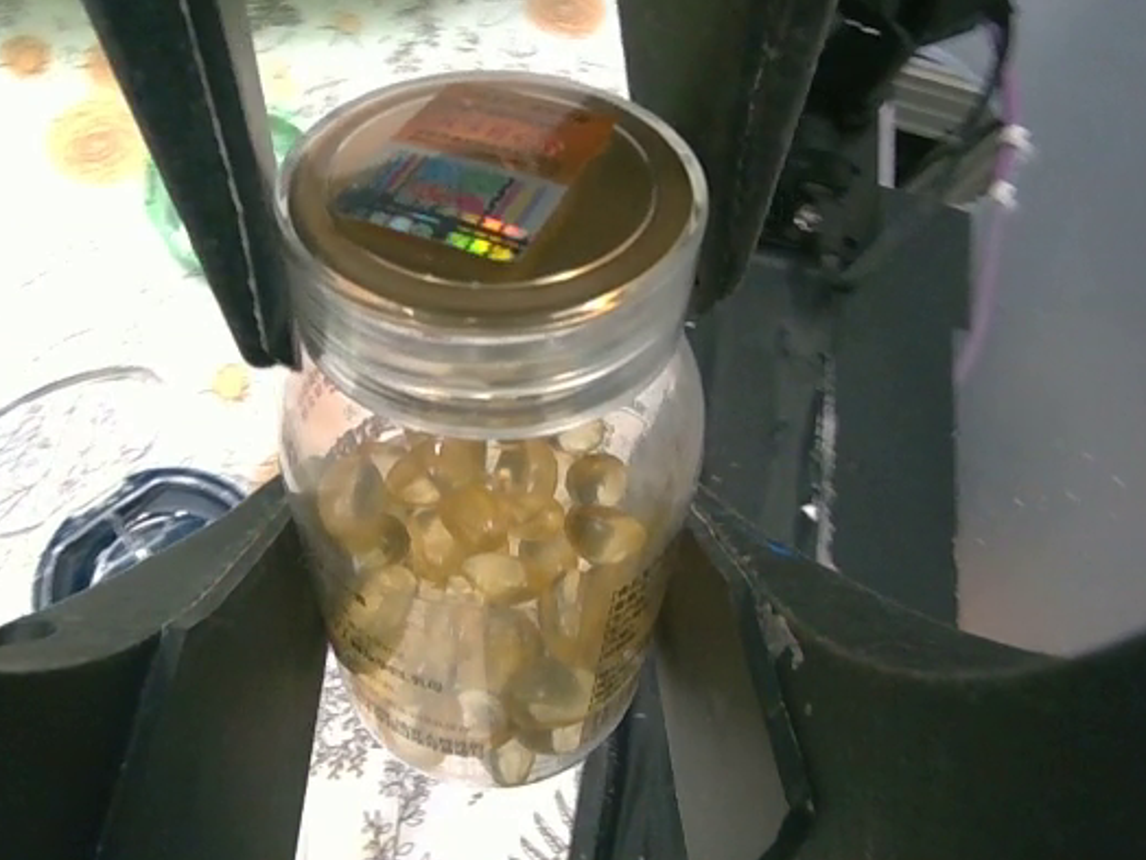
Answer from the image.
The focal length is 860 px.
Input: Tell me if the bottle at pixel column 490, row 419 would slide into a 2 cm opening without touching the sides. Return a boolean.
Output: False
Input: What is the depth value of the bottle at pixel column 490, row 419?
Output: The distance between the lens and the bottle at pixel column 490, row 419 is 7.3 cm.
